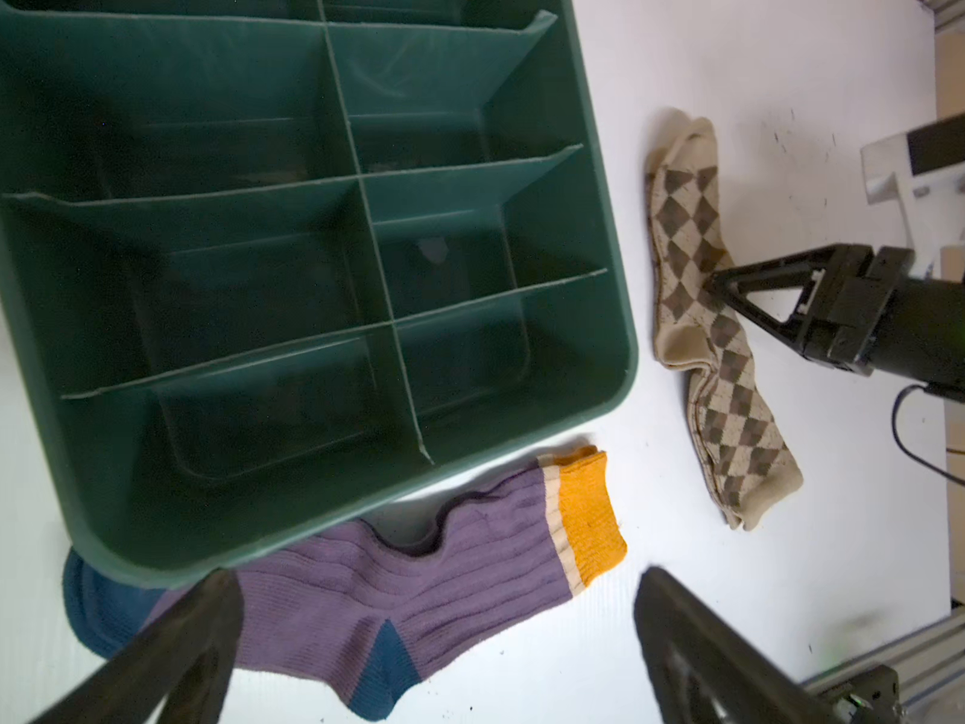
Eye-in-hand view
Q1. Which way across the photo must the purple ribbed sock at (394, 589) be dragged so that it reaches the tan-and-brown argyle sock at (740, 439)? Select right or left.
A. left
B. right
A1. B

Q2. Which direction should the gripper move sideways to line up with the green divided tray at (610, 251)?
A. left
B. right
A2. B

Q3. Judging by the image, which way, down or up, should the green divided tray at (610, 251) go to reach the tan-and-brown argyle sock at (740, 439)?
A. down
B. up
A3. A

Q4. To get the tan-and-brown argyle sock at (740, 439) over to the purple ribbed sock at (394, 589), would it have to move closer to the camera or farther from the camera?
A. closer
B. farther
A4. A

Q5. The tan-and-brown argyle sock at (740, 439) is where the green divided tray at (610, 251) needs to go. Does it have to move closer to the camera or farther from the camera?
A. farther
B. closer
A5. A

